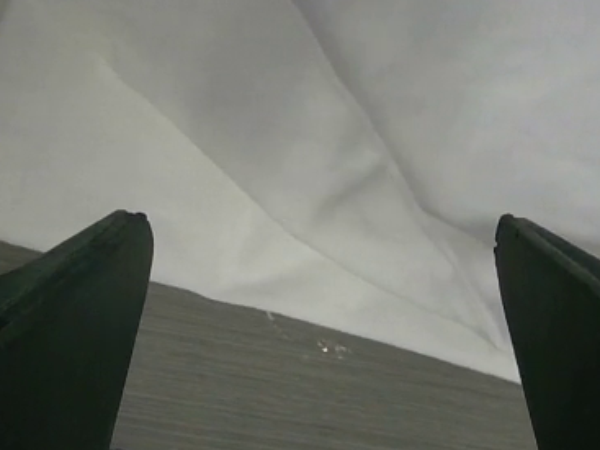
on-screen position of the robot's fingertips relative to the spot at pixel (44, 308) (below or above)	above
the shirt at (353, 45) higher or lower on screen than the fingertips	higher
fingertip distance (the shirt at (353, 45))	7 cm
